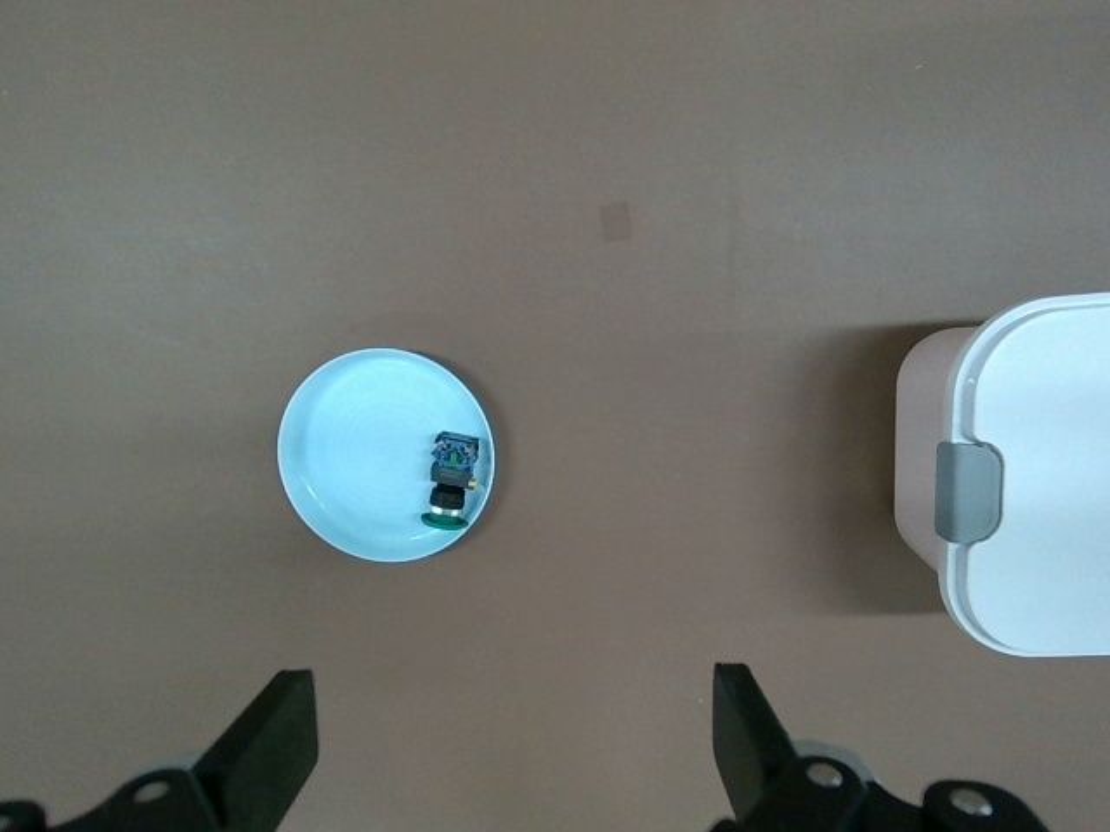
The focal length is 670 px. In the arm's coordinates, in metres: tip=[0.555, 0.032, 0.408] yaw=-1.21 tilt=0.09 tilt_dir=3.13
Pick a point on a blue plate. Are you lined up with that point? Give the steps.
Blue plate: pixel (365, 420)
Where the gripper would land: (565, 411)
Offset right in the image ≈ -0.172 m
Offset up in the image ≈ -0.005 m
Image right, in the arm's axes = (cos(yaw), sin(yaw)) = (cos(-1.21), sin(-1.21)) = (0.353, -0.936)
Image up, in the arm's axes = (-sin(yaw), cos(yaw)) = (0.936, 0.353)
Move = offset right * image right + offset up * image up = -0.172 * (0.353, -0.936) + (-0.005) * (0.936, 0.353) = (-0.065, 0.159) m
Goal = tip + move = (0.555, 0.032) + (-0.065, 0.159) = (0.490, 0.191) m
Distance to move = sqrt((-0.065)^2 + 0.159^2) = 0.172 m
Lined up (within 0.02 m)? 0.172 >= 0.02, so no
